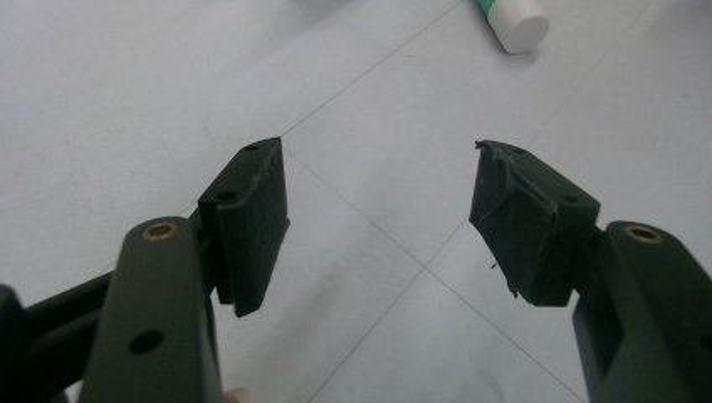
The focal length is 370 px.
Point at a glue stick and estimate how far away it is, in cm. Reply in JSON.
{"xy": [514, 22], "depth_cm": 19.8}
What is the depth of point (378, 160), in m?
0.175
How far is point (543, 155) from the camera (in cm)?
18.1
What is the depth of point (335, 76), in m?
0.201
